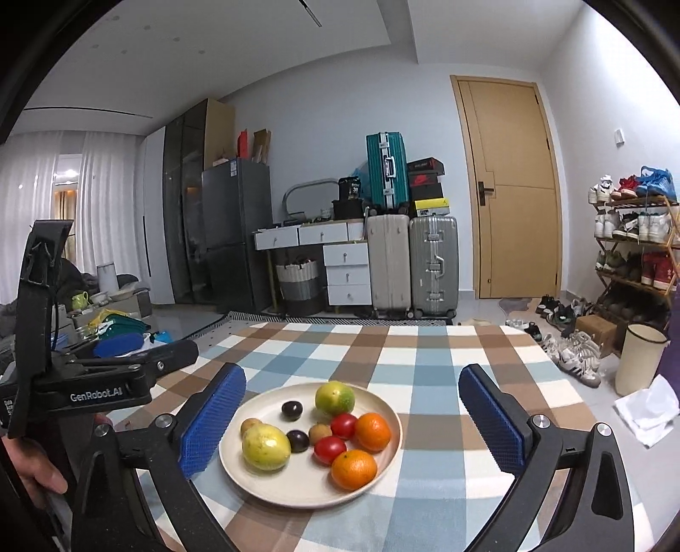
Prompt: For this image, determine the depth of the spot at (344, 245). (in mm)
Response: 1899 mm

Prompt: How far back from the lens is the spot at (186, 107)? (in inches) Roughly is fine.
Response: 79 in

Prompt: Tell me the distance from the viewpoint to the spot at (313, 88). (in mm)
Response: 2042 mm

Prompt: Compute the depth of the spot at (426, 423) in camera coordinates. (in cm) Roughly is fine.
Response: 26 cm

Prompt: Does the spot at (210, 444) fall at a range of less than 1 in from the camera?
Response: No

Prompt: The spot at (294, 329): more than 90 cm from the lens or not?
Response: No

